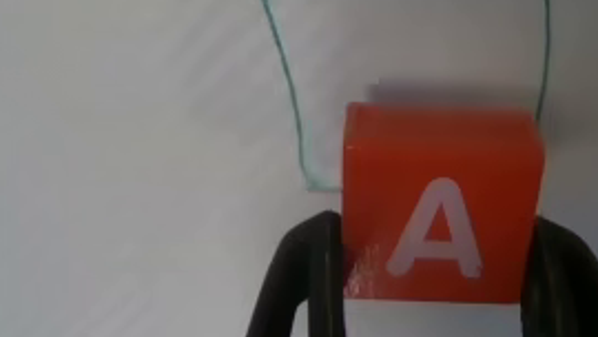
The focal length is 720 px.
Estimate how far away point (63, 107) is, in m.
0.133
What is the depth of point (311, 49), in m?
0.124
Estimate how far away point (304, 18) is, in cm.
12.2
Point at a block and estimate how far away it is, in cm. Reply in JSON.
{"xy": [446, 162], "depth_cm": 10.8}
